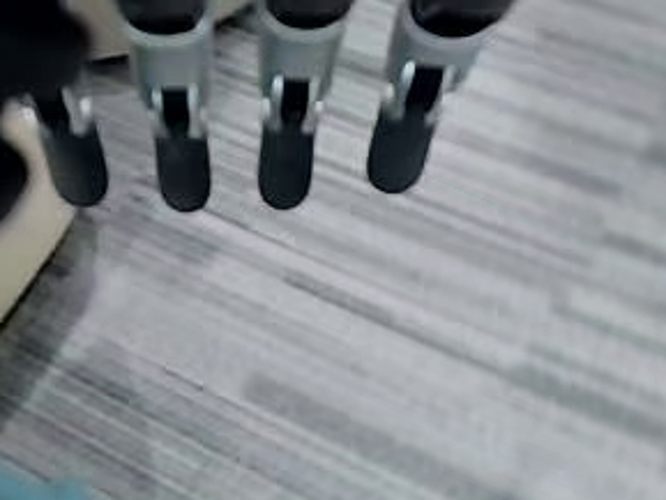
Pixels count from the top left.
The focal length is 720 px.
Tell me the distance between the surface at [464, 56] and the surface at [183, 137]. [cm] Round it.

Roughly 7 centimeters.

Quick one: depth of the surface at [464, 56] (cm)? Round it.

Roughly 13 centimeters.

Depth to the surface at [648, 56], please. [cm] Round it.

Roughly 88 centimeters.

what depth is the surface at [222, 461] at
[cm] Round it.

Roughly 60 centimeters.

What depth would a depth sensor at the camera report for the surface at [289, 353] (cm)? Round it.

Roughly 66 centimeters.

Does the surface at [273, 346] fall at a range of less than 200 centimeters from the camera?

Yes.

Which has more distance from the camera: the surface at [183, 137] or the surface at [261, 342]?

The surface at [261, 342].

